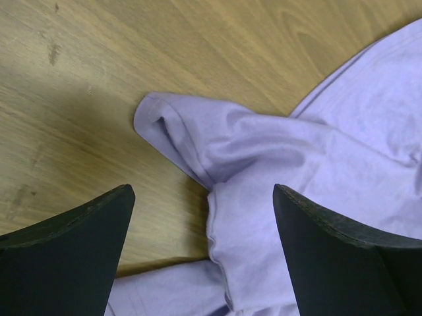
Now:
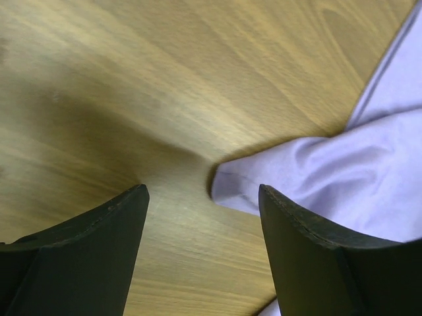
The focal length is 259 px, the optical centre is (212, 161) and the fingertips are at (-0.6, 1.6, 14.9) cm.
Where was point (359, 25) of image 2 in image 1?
[329, 45]
